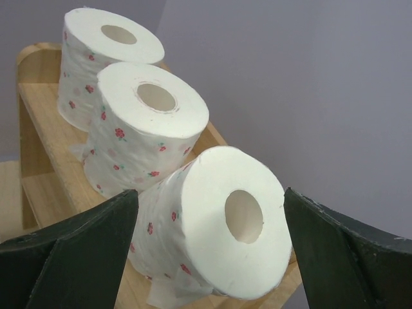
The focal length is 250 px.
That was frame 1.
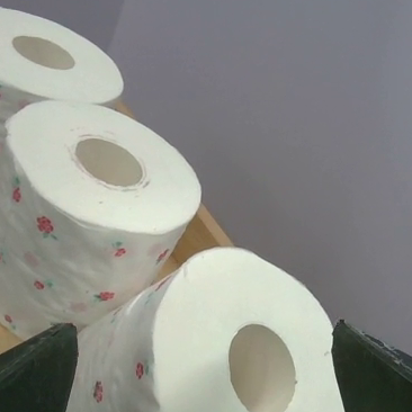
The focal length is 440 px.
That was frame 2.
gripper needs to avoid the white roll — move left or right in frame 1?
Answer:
right
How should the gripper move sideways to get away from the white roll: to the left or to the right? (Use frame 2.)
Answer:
right
